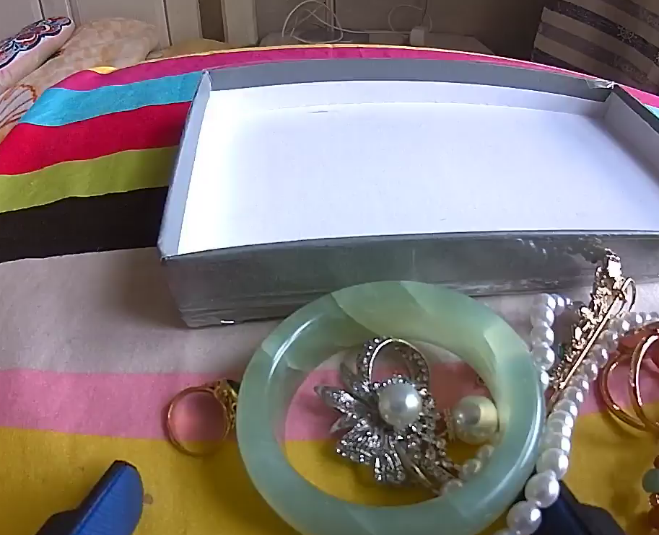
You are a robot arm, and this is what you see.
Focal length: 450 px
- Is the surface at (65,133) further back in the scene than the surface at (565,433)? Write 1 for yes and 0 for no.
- 1
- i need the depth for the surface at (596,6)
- 0.601 m
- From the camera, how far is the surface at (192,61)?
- 0.349 m
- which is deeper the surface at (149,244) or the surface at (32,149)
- The surface at (32,149)
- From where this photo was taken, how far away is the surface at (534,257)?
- 0.143 m
